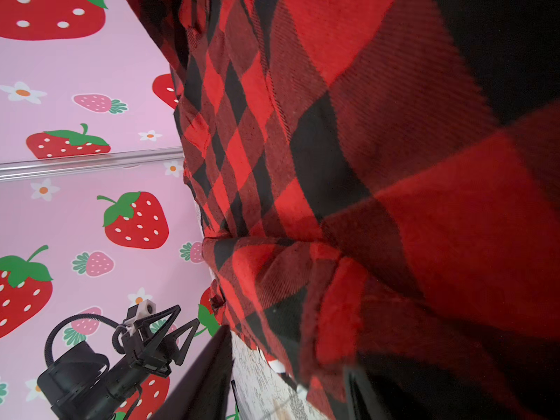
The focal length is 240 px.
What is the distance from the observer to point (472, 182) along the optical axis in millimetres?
56

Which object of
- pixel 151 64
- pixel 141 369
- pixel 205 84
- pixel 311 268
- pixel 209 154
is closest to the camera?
pixel 311 268

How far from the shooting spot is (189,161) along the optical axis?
1.131ft

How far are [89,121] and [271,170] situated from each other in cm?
66.3

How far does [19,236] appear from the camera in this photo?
653mm

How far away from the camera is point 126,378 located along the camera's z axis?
1.298 feet

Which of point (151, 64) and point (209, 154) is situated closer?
point (209, 154)

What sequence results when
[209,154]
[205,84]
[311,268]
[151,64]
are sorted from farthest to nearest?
[151,64] → [209,154] → [205,84] → [311,268]

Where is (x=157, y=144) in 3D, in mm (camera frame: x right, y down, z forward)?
(-387, -198, 759)

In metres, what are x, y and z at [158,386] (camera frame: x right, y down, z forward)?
(-0.353, 0.483, 0.714)

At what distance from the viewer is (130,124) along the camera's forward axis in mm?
636

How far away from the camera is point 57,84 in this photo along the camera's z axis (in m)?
0.47

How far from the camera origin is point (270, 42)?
0.11 meters

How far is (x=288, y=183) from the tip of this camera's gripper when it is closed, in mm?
71

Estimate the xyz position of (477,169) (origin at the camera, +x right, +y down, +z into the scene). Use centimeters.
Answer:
(4.7, -0.9, 5.4)

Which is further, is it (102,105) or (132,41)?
(102,105)

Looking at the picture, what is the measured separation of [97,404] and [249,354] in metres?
0.24

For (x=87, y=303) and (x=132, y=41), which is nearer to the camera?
(x=132, y=41)

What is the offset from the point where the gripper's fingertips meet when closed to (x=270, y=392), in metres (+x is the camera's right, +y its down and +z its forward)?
(-0.013, 0.175, 0.220)

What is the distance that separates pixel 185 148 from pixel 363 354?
0.33 m

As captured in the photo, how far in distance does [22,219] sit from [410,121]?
37.16 inches

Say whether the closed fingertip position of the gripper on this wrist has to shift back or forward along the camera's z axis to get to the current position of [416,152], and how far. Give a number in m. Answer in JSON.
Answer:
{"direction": "back", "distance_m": 0.031}

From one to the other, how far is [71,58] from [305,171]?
0.54m

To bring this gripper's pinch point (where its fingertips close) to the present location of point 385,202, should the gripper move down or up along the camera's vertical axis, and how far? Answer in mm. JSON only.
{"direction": "up", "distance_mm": 51}

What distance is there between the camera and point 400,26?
58mm

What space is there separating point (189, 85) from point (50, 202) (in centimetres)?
68.1

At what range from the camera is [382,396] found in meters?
0.06
